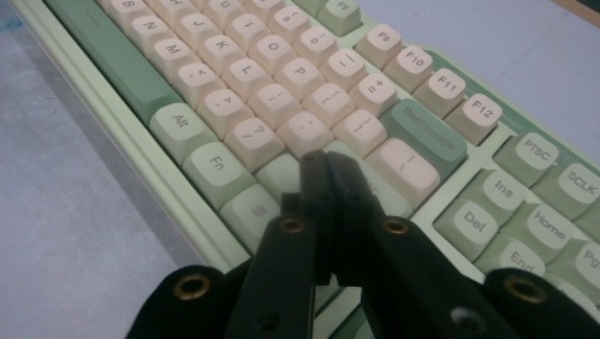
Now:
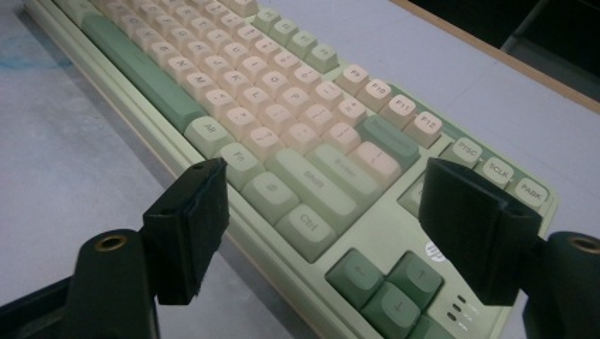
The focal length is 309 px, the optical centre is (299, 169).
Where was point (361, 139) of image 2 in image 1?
[387, 134]
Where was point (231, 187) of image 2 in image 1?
[206, 205]
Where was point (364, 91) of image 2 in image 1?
[395, 62]
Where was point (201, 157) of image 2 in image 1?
[170, 161]
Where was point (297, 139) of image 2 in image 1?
[300, 134]
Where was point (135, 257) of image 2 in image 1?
on the gripper
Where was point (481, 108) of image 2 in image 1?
[544, 78]
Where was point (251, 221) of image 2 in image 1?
[229, 257]
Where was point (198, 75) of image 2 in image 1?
[172, 42]
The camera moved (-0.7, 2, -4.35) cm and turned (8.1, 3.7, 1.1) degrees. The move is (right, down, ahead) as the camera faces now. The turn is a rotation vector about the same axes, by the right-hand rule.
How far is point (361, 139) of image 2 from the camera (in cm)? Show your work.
In image 1: (387, 134)
Lens distortion: small
Without the rotation = (387, 134) rotated by (-8.1, -3.7, -1.1) degrees = (365, 177)
Shift in y = 177 - 139 = 38 px
Pixels from centre = 177 - 169 = 8 px
Depth = (focal length × move down - pixels from centre × move ahead) / shift = (309 × 2 - 8 × (-4.35)) / 38 = (618 - (-34.8)) / 38 = 652.8 / 38 = 17.2 cm
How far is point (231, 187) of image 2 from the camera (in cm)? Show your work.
In image 1: (206, 205)
Lens distortion: small
Without the rotation = (206, 205) rotated by (-8.1, -3.7, -1.1) degrees = (182, 254)
Shift in y = 254 - 187 = 67 px
Pixels from centre = 254 - 169 = 85 px
Depth = (focal length × move down - pixels from centre × move ahead) / shift = (309 × 2 - 85 × (-4.35)) / 67 = (618 - (-369.75)) / 67 = 987.75 / 67 = 14.7 cm
